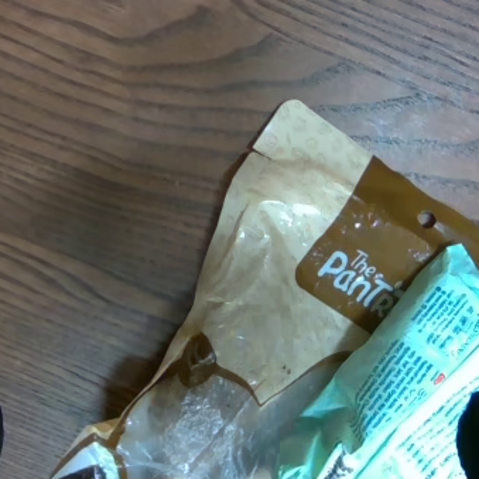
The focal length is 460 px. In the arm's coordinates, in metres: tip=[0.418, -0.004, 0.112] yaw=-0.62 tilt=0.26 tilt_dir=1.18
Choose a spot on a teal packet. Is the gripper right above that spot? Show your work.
Teal packet: at (368, 457)
Going straight down, the gripper lands at: (224, 294)
Offset right in the picture ~ 0.056 m
Offset up in the picture ~ -0.057 m
Picture right, in the arm's axes = (cos(yaw), sin(yaw)) = (cos(-0.62), sin(-0.62)) = (0.814, -0.581)
Picture up, in the arm's axes = (-sin(yaw), cos(yaw)) = (0.581, 0.814)
Move = offset right * picture right + offset up * picture up = 0.056 * (0.814, -0.581) + (-0.057) * (0.581, 0.814) = (0.012, -0.079) m
Goal = tip + move = (0.418, -0.004) + (0.012, -0.079) = (0.430, -0.083) m
Length of the move = sqrt(0.012**2 + (-0.079)**2) = 0.080 m
Lined up (within 0.02 m)? 0.080 >= 0.02, so no
